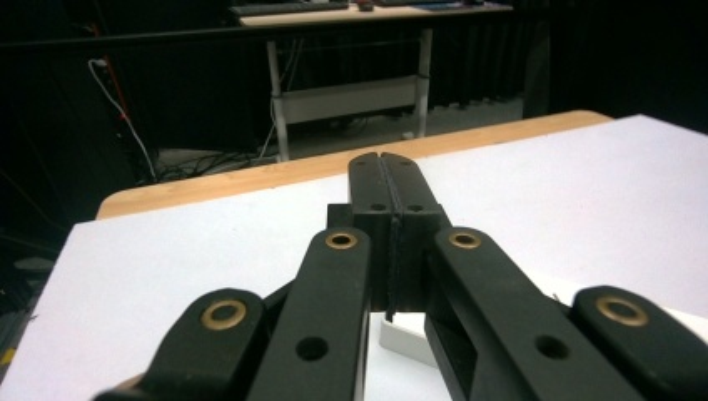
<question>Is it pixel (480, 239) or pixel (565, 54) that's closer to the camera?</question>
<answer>Pixel (480, 239), by the look of it.</answer>
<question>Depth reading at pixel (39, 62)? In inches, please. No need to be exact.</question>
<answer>About 43 in from the camera.</answer>
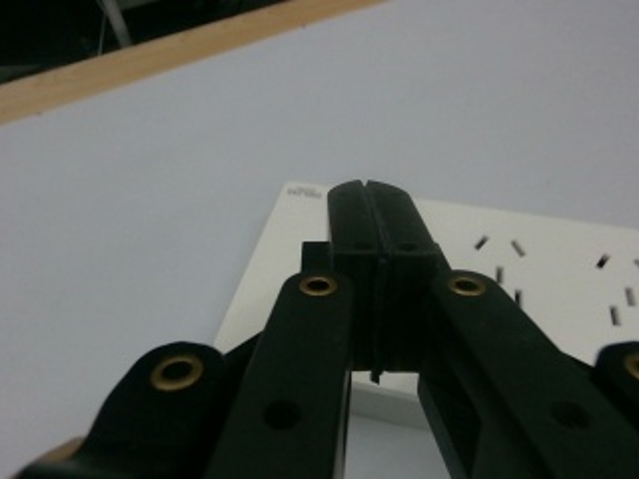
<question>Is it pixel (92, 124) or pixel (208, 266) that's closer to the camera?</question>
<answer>Pixel (208, 266), by the look of it.</answer>
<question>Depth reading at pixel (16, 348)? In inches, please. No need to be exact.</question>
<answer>About 7 in from the camera.</answer>
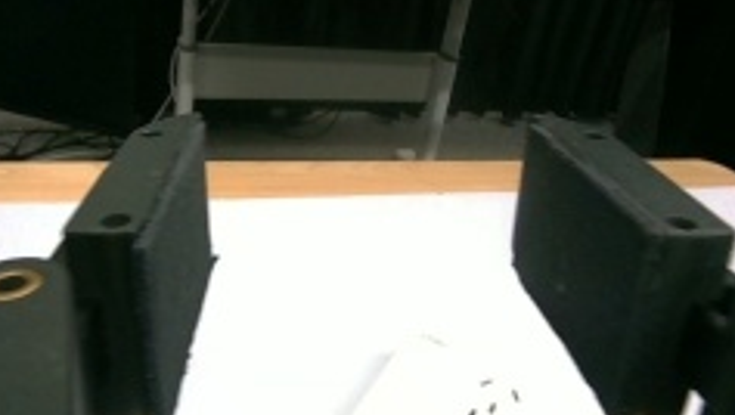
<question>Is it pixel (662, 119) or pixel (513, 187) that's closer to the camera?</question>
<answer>Pixel (513, 187), by the look of it.</answer>
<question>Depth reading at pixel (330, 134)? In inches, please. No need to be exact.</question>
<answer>About 89 in from the camera.</answer>
